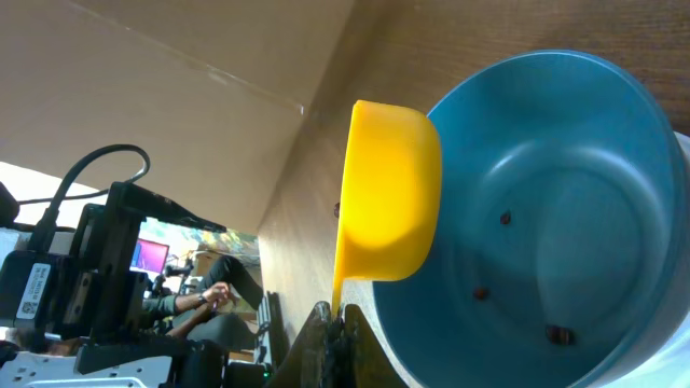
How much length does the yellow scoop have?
5.3 cm
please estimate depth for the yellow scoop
9.9 cm
